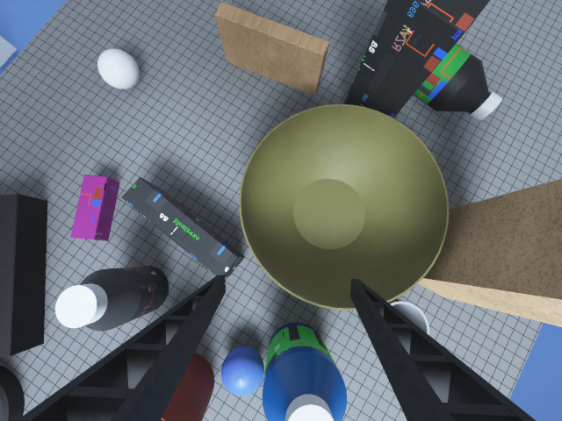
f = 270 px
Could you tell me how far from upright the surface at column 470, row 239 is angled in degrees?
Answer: 0
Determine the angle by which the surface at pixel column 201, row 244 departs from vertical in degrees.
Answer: 90
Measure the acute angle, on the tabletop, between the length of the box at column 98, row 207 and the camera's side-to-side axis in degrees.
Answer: 84
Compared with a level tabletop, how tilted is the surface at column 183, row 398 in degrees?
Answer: 89
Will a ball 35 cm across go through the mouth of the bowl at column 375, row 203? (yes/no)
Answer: no
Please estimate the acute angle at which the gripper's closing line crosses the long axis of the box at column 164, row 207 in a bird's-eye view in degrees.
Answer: 37
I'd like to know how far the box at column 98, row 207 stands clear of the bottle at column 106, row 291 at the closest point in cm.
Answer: 5
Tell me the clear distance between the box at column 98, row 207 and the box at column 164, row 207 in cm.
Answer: 4
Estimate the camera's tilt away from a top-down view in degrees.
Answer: 9
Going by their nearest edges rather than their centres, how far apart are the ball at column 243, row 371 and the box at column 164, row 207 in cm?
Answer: 7
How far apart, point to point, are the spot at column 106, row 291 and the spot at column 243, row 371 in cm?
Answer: 14
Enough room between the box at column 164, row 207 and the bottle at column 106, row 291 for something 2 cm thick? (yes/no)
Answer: yes
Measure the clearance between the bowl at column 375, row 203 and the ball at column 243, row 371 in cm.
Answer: 8
